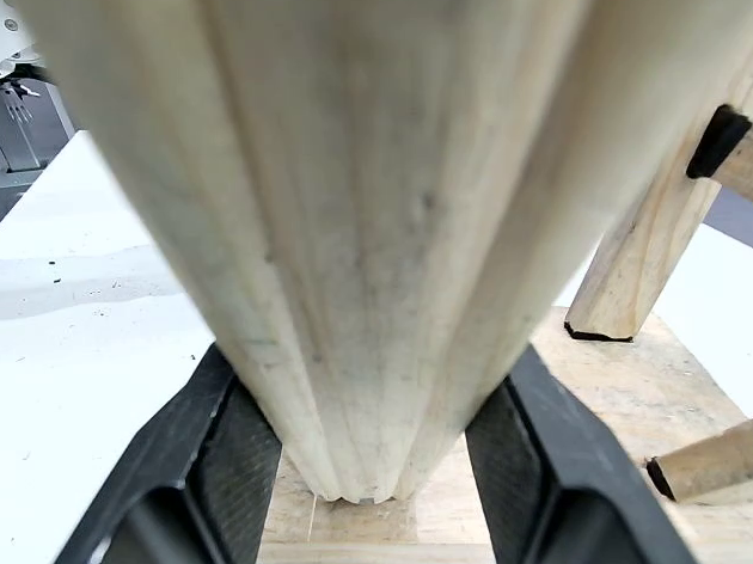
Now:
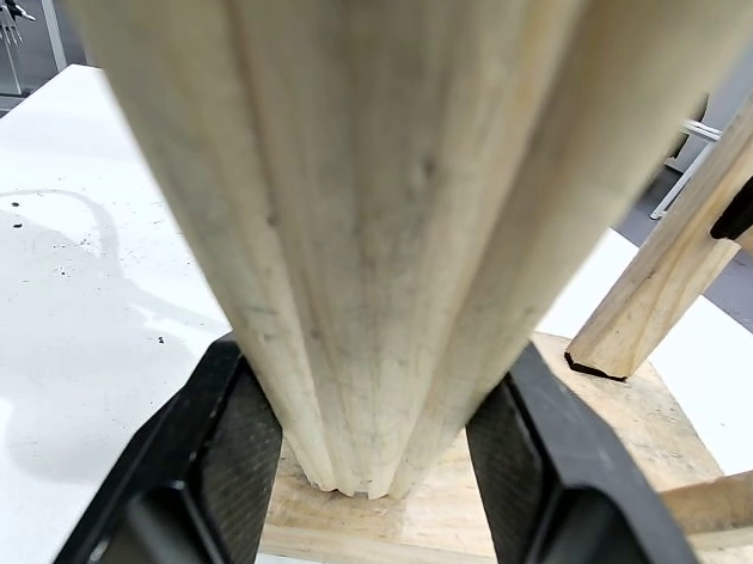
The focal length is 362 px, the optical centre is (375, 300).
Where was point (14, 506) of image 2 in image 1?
hidden
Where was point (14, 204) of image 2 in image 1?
[51, 262]
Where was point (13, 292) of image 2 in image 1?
[61, 337]
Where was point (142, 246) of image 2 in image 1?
[165, 279]
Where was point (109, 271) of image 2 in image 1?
[139, 306]
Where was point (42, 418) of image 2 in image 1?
[101, 436]
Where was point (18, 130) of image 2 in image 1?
[42, 199]
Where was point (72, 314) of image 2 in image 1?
[114, 347]
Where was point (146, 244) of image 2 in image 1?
[167, 277]
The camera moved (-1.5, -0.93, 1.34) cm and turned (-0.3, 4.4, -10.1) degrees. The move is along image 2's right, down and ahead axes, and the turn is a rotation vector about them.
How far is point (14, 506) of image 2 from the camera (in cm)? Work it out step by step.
Match in image 1: hidden, so can't triangulate
Depth ≈ 11.9 cm
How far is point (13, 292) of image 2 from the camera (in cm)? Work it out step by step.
Match in image 1: (61, 337)
Lens distortion: small
Without the rotation = (61, 337) rotated by (0.3, -4.4, 10.1) degrees = (7, 275)
Shift in y = 275 - 292 = -17 px
Pixels from centre = 275 - 300 = -25 px
Depth = (focal length · move down - pixels from centre · move ahead) / shift = (362 · (-0.93) - (-25) · 1.34) / (-17) = (-336.66 - (-33.5)) / (-17) = -303.16 / (-17) = 17.8 cm
